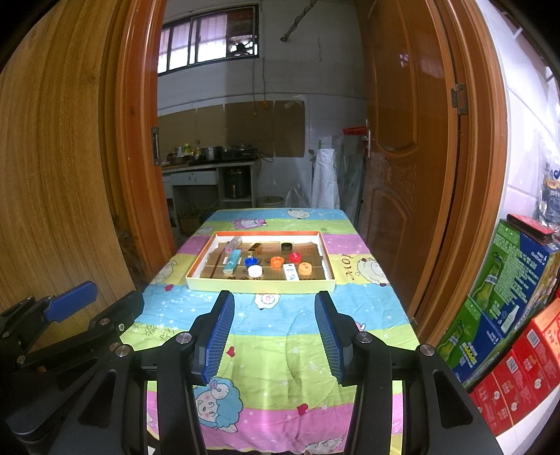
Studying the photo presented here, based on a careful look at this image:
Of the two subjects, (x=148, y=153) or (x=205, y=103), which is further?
(x=205, y=103)

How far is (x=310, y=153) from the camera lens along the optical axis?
2.297 m

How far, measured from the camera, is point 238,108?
2.087 meters

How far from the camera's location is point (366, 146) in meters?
1.212

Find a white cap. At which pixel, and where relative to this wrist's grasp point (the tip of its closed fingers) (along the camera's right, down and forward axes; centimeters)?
(255, 270), offset (-4.7, 3.2, 34.0)

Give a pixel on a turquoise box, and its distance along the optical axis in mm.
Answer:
(232,261), 496 mm

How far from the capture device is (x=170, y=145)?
7.379 ft

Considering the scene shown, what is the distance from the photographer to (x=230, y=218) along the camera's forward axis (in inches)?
31.71

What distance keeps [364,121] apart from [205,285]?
8.253 feet

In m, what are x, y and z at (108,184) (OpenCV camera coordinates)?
(-0.372, -0.122, 0.362)

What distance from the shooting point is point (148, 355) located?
67 mm

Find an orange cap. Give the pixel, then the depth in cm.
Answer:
[277,261], 49.4 cm

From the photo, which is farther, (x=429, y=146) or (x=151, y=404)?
(x=429, y=146)

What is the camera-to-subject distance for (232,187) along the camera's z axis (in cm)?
205.0

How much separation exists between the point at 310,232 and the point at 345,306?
27.1 centimetres

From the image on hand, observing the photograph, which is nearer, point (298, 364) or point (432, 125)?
point (298, 364)

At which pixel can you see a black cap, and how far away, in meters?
[286,246], 0.561 meters

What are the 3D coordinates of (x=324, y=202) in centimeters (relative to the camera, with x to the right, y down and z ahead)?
(40.1, -30.8, 175.5)

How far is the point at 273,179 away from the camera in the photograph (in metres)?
2.404

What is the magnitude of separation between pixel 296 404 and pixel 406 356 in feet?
0.708

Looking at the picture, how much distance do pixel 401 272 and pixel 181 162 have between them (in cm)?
207.1
